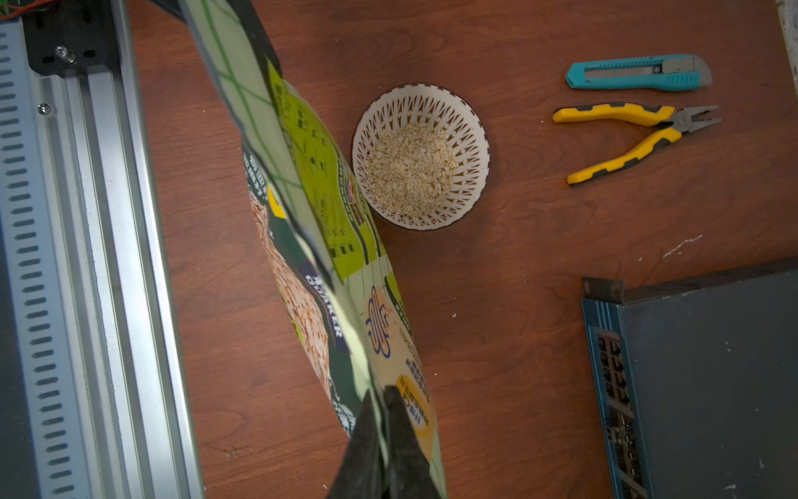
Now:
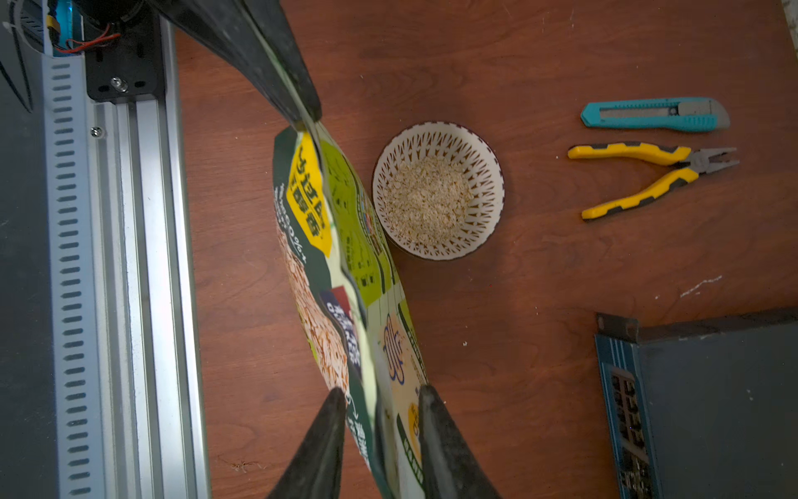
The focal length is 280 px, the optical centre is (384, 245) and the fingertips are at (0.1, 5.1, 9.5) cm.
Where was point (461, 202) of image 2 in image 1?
[446, 170]
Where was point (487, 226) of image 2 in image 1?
[472, 193]
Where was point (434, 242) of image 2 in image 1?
[419, 213]
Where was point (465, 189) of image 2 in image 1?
[449, 157]
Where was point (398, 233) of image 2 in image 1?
[381, 205]
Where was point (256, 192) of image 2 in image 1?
[229, 169]
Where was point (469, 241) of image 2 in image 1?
[455, 210]
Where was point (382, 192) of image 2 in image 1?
[363, 162]
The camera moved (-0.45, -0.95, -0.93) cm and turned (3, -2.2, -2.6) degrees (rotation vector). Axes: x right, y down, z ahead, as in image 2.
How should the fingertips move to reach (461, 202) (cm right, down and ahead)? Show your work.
Same point in image 1: (446, 170)
Lens distortion: small, but non-square pixels can throw off triangulation
Depth by eye: about 27.0 cm
Right of the camera: about 7.4 cm
Down from the camera: about -3.8 cm
Offset = (right, down, depth) - fingertips = (7.4, -3.8, 27.0) - (0.1, 5.1, 9.5) = (7.3, -8.9, 17.5) cm
If I closed now, would that point be between the fingertips? no
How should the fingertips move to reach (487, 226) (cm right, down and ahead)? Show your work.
Same point in image 1: (472, 193)
Lens distortion: small, but non-square pixels can throw off triangulation
Depth by eye: about 24.6 cm
Right of the camera: about 9.0 cm
Down from the camera: about -1.5 cm
Offset = (right, down, depth) - fingertips = (9.0, -1.5, 24.6) - (0.1, 5.1, 9.5) = (8.9, -6.6, 15.1) cm
If I closed now, would that point be between the fingertips? no
